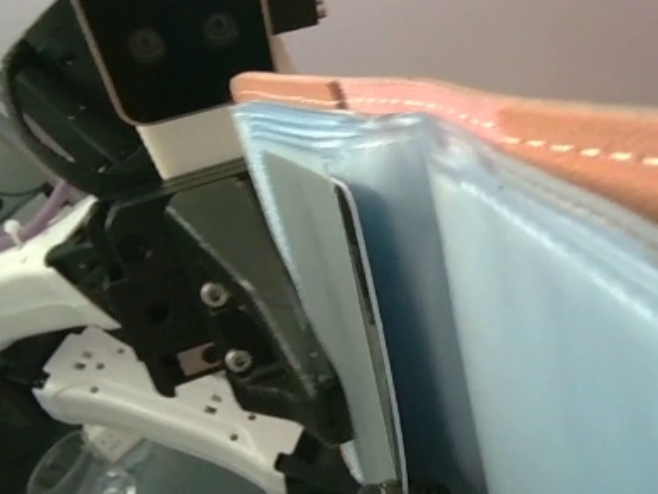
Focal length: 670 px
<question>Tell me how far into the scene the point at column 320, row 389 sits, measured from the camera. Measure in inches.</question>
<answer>Roughly 5 inches.</answer>
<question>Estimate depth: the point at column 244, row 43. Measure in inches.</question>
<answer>Roughly 7 inches.</answer>
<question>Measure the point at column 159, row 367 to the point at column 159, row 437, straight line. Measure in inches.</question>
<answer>Roughly 12 inches.</answer>
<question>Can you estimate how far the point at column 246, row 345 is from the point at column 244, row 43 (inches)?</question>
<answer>Roughly 3 inches.</answer>
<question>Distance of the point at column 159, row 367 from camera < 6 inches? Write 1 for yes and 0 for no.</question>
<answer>0</answer>
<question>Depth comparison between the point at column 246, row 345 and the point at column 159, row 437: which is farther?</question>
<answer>The point at column 159, row 437.</answer>
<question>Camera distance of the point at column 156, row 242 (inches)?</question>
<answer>Roughly 7 inches.</answer>
